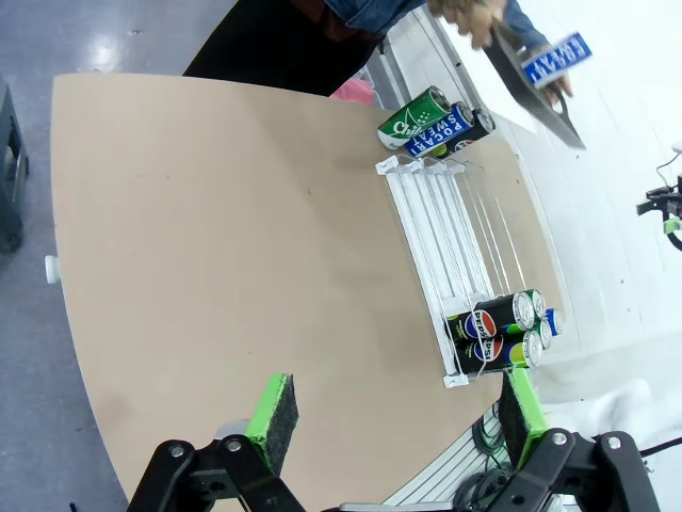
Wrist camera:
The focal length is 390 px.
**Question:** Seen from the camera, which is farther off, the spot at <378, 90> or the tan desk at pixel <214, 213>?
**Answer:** the spot at <378, 90>

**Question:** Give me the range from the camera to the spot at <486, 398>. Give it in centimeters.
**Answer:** around 65.2 cm

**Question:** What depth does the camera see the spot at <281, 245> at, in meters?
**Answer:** around 0.456 m

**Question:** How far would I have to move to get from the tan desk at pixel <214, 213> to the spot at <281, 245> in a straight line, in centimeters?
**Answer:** around 9.0 cm

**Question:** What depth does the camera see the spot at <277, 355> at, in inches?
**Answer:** around 16.2 in

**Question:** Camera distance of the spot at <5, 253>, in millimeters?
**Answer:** around 859 mm

